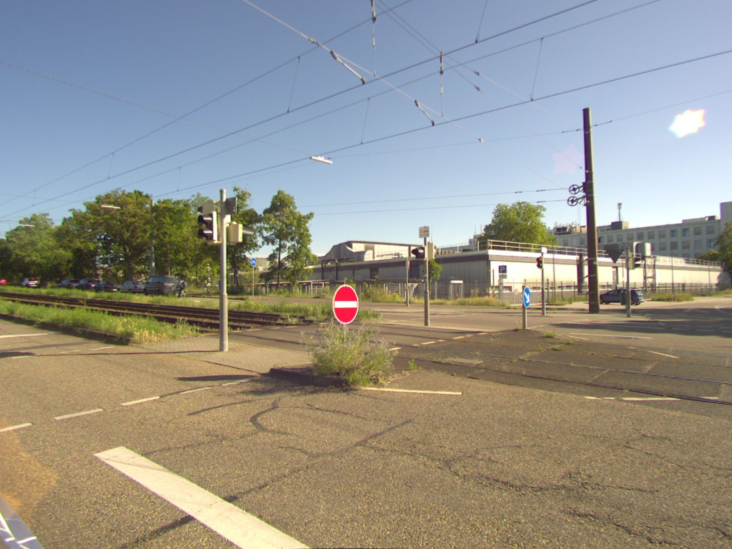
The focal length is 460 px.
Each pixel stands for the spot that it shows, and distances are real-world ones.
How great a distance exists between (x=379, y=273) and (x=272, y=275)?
23772mm

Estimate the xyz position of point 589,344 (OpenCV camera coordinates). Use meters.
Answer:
(5.10, 1.55, 10.60)

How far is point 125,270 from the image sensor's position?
71.7 metres

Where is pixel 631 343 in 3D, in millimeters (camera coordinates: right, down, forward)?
(6271, 1588, 11010)

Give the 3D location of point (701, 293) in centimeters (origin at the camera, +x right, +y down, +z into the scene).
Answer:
(3572, 197, 4984)

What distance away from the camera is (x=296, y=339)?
36.0ft

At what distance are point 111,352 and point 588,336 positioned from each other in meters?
11.8

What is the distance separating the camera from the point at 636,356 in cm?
896

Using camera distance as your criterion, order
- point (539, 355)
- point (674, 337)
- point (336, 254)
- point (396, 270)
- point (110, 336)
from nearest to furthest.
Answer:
point (539, 355), point (110, 336), point (674, 337), point (396, 270), point (336, 254)

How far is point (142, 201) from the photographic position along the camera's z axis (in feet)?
202

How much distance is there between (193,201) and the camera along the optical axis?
5793 cm

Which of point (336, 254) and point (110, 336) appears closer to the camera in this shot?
point (110, 336)

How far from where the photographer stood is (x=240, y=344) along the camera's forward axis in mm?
10153

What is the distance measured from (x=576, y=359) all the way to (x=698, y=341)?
17.0 ft

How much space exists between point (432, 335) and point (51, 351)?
349 inches

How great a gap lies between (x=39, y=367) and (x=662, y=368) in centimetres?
1055

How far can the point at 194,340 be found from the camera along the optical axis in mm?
10812

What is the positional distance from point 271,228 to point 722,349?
35325 mm

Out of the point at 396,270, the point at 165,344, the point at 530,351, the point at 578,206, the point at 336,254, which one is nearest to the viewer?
the point at 530,351

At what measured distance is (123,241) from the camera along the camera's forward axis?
5859cm

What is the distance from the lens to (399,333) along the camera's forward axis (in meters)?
12.5

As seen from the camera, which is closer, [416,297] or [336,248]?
[416,297]

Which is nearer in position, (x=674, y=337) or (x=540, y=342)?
(x=540, y=342)
